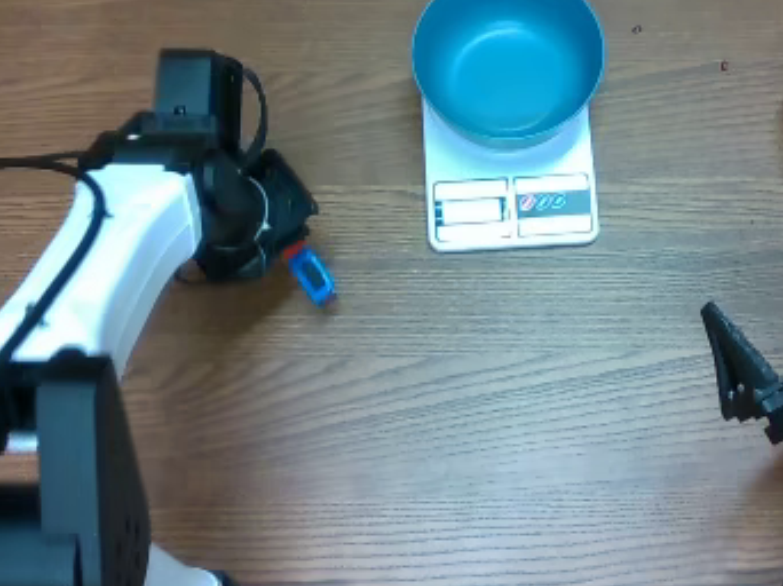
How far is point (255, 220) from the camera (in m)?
0.758
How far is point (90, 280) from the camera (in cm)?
50.7
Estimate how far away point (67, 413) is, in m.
0.434
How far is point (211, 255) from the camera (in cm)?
80.3
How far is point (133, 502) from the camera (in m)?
0.478
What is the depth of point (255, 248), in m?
0.788
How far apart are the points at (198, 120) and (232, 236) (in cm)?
10.1
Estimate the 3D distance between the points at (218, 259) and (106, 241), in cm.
26.8
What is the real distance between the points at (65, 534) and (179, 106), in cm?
32.7
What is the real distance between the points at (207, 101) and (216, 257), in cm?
15.6
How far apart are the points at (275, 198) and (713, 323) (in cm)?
33.8
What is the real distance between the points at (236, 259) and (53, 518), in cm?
37.2
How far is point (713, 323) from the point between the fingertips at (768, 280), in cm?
5.4
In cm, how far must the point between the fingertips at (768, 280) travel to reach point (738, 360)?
7.8
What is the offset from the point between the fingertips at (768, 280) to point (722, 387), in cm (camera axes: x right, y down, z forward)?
-3.6, 7.4, -1.5
